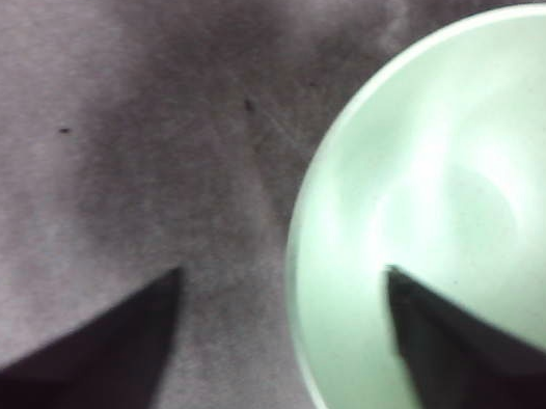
The remaining forward travel before the fingers are even with the green bowl at [465, 197] is 7 cm.
The left-right offset of the green bowl at [465, 197] with respect to the end effector is 8 cm right.
